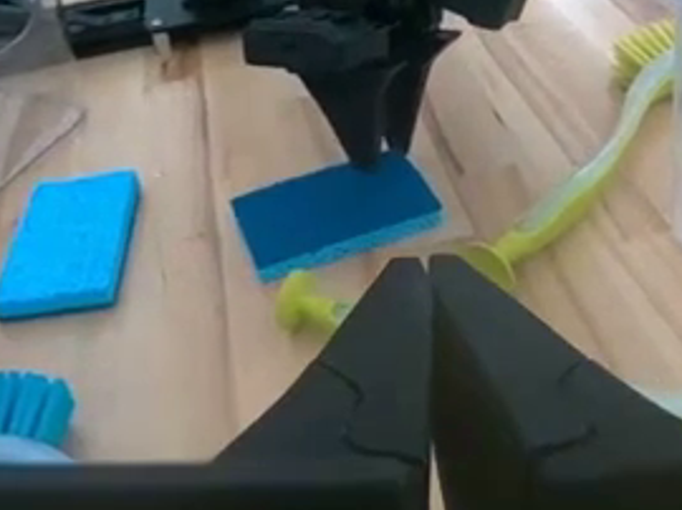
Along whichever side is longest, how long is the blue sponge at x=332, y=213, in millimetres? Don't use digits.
one hundred five millimetres

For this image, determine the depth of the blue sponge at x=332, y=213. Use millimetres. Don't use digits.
four hundred forty-nine millimetres

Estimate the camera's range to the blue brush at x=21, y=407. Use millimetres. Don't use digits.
three hundred thirty-nine millimetres

